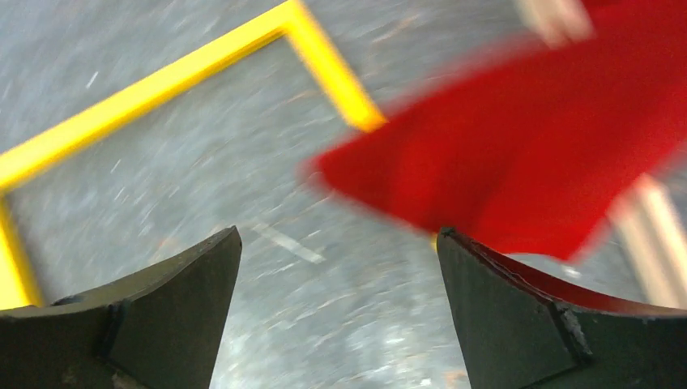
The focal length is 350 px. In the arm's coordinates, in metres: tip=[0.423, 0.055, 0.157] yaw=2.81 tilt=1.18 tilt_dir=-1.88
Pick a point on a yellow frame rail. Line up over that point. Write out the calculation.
Yellow frame rail: pixel (287, 20)
Going straight down, the gripper lands at: (348, 266)
Offset right in the image ≈ -0.058 m
Offset up in the image ≈ 0.231 m
Image right, in the arm's axes = (cos(yaw), sin(yaw)) = (cos(2.81), sin(2.81)) = (-0.946, 0.326)
Image up, in the arm's axes = (-sin(yaw), cos(yaw)) = (-0.326, -0.946)
Move = offset right · image right + offset up · image up = -0.058 · (-0.946, 0.326) + 0.231 · (-0.326, -0.946) = (-0.020, -0.237) m
New position = tip + move = (0.423, 0.055) + (-0.020, -0.237) = (0.403, -0.182) m
Distance to move = √((-0.020)² + (-0.237)²) = 0.238 m
Already lined up (within 0.02 m)? 0.238 ≥ 0.02, so no
